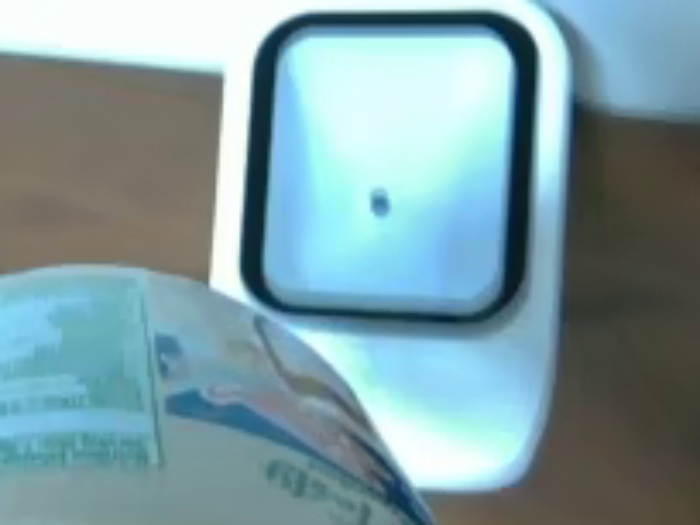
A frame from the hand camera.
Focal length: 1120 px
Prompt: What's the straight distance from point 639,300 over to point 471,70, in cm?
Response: 10.6cm

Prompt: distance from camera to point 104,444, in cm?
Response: 7.4cm

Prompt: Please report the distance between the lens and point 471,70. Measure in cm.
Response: 31.2cm

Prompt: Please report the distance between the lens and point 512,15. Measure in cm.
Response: 31.5cm

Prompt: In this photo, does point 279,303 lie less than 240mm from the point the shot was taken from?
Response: no

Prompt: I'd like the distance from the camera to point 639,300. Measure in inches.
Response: 14.9in

